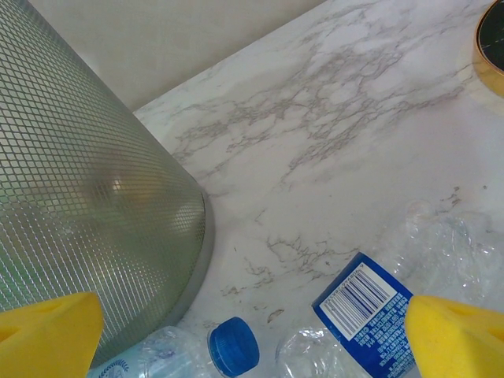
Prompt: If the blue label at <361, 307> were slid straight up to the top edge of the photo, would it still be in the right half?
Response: yes

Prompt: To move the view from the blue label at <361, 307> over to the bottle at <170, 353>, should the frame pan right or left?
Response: left

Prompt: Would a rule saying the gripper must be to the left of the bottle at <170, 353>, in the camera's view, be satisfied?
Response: no

